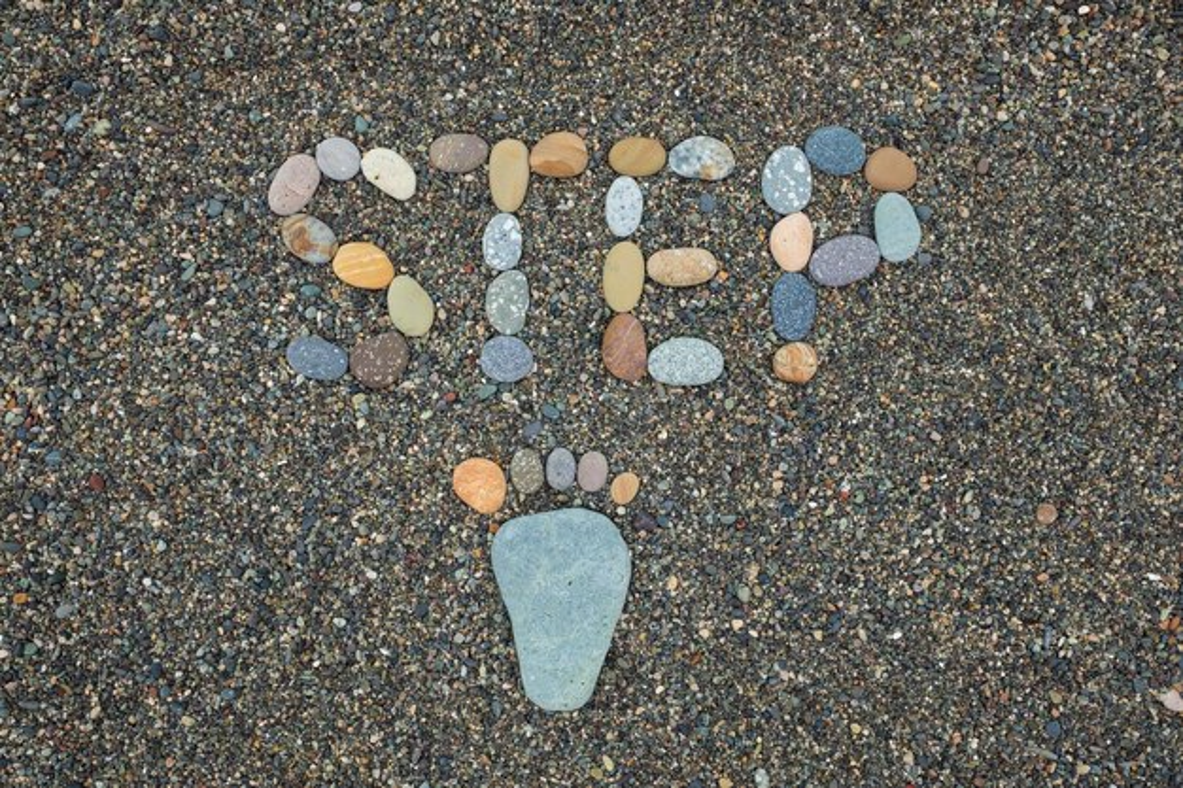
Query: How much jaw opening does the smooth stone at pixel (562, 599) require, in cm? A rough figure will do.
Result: roughly 8 cm
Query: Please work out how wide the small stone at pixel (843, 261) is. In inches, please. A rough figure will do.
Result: roughly 1 in
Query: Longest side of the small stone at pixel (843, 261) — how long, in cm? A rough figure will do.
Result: roughly 5 cm
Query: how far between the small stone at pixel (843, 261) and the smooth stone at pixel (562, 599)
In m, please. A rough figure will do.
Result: roughly 0.28 m
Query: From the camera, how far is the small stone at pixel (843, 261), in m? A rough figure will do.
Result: roughly 0.78 m
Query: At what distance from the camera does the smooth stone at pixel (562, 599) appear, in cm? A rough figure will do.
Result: roughly 78 cm
